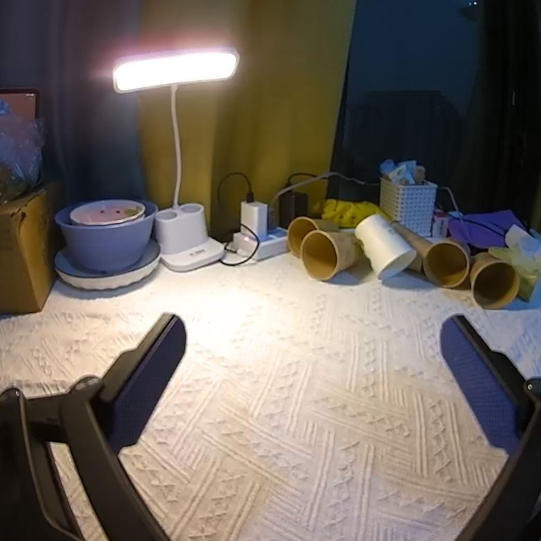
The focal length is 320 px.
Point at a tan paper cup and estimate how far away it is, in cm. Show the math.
Position in the image: (322, 244)
Endpoints: (304, 265), (352, 235)
Size in pixels = √((352 − 304)² + (265 − 235)²) = 57 px
Actual size ≈ 8.7 cm
Distance from the camera = focal length × actual size / size in pixels = 320 × 8.7 / 57 = 48.8 cm
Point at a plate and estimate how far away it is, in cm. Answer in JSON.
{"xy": [113, 211], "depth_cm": 44.6}
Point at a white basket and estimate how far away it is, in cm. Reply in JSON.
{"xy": [410, 204], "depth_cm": 63.4}
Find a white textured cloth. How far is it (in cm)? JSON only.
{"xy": [313, 426], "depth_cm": 22.4}
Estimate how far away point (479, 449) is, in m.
0.19
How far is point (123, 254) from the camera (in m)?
0.39
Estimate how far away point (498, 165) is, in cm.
108.7
